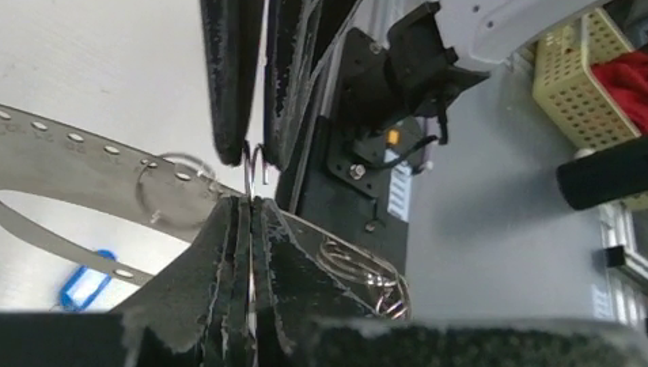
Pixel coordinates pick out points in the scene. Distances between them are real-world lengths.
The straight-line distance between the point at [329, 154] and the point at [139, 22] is 0.215 m.
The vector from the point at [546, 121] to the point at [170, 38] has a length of 0.609 m.
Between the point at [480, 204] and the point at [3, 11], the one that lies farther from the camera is the point at [480, 204].
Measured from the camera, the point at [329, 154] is 0.572 m away.
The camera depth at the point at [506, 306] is 0.680 m.
